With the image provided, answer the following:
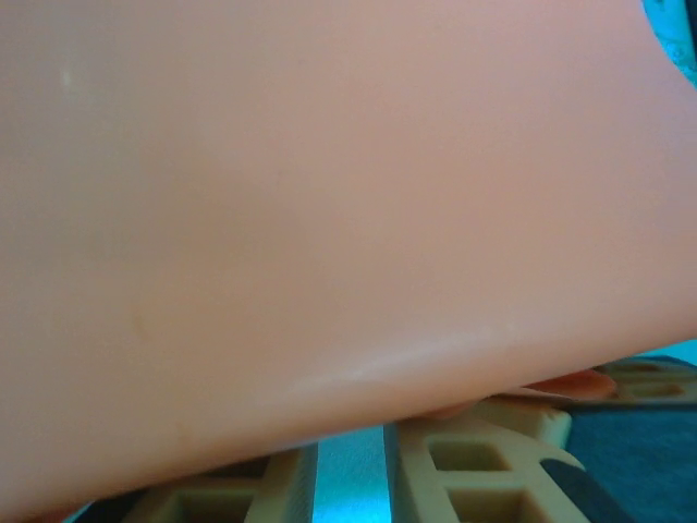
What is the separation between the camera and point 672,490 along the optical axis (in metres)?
0.079

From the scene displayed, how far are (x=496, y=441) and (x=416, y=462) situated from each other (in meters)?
0.015

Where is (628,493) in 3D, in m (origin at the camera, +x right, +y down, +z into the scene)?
(0.055, 0.045, 0.081)

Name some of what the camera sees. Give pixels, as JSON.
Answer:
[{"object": "paper", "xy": [327, 218]}]

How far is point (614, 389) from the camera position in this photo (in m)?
0.097

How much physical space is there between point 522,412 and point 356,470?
0.056m

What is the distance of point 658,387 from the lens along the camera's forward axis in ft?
0.316

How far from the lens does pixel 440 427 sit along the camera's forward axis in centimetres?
7.4

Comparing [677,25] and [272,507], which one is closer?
[272,507]

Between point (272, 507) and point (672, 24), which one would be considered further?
point (672, 24)

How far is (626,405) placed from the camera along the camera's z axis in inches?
3.34

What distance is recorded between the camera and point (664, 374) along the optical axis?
0.109 m

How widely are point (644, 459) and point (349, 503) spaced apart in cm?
7.7

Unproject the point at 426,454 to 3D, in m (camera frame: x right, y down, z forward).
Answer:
(0.013, 0.031, 0.066)

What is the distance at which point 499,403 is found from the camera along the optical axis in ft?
0.323

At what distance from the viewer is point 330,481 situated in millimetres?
122
